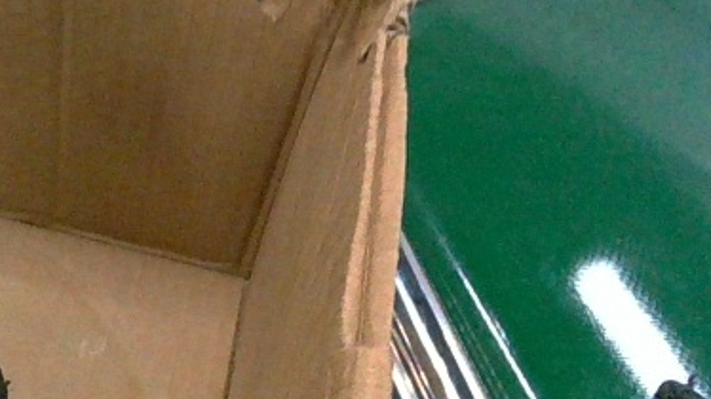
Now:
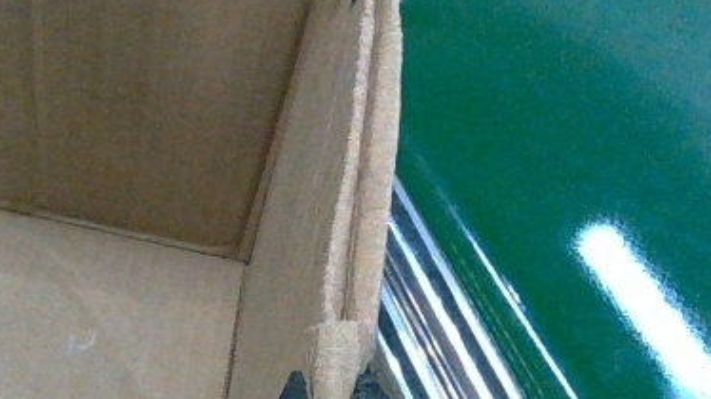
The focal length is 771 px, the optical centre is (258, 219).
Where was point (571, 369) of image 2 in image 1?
[547, 397]
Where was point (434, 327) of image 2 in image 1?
[419, 353]
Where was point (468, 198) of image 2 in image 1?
[458, 230]
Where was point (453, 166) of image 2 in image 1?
[445, 199]
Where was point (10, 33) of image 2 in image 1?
[35, 62]
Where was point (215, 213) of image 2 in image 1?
[215, 234]
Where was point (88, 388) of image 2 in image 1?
[89, 391]
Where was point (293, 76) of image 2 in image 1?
[290, 112]
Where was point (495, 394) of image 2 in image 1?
out of view
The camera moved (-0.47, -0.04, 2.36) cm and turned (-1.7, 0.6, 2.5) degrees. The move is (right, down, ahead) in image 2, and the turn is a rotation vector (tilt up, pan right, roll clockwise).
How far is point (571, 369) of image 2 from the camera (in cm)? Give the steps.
Match in image 1: (547, 397)
Lens distortion: small
With the camera's turn undone = (547, 397) rotated by (1.7, -0.6, -2.5) degrees = (543, 360)
Parallax in x = 543 − 571 = -28 px
Pixels from centre = 543 − 258 = 285 px
Depth = (focal length × move right − pixels from centre × move ahead) ÷ parallax = (771 × (-0.47) − 285 × 2.36) ÷ (-28) = (-362.37 − 672.6) ÷ (-28) = -1034.97 ÷ (-28) = 37.0 cm
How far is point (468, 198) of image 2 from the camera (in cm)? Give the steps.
Match in image 1: (458, 230)
Lens distortion: small
With the camera's turn undone = (458, 230) rotated by (1.7, -0.6, -2.5) degrees = (449, 199)
Parallax in x = 449 − 468 = -19 px
Pixels from centre = 449 − 258 = 191 px
Depth = (focal length × move right − pixels from centre × move ahead) ÷ parallax = (771 × (-0.47) − 191 × 2.36) ÷ (-19) = (-362.37 − 450.76) ÷ (-19) = -813.13 ÷ (-19) = 42.8 cm
